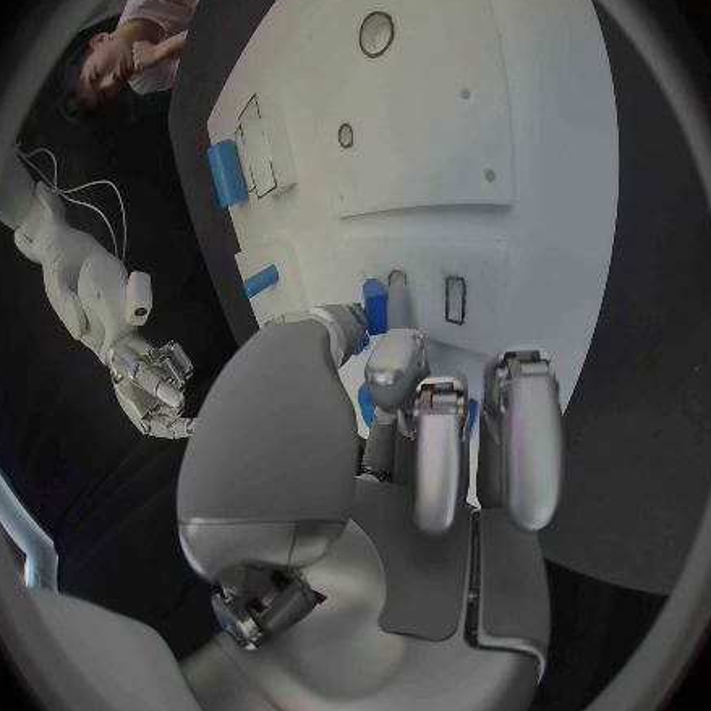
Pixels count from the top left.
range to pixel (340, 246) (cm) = 16.2
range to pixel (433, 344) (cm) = 15.4
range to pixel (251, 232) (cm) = 24.4
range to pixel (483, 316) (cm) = 11.5
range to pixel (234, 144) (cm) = 17.2
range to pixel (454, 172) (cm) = 8.7
